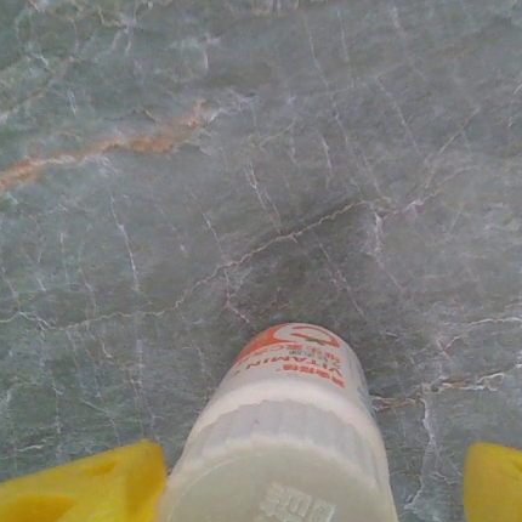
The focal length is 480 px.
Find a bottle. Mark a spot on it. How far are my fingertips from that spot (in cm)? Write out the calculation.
Where the fingertips would meet: at (315, 465), depth ~ 9.3 cm
Bottle: at (277, 497), depth ~ 7.3 cm
Ahead = object depth - fingertip depth = 7.3 - 9.3 = -2.0 cm
Right of the fingertips ~ -0.6 cm
Down from the fingertips ~ -0.3 cm
Straight-line distance = sqrt(ahead**2 + right**2 + down**2) = sqrt((-2.0)**2 + (-0.6)**2 + (-0.3)**2) = 2.1 cm
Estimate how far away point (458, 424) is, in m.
0.158
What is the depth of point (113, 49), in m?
0.145
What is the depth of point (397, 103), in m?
0.145
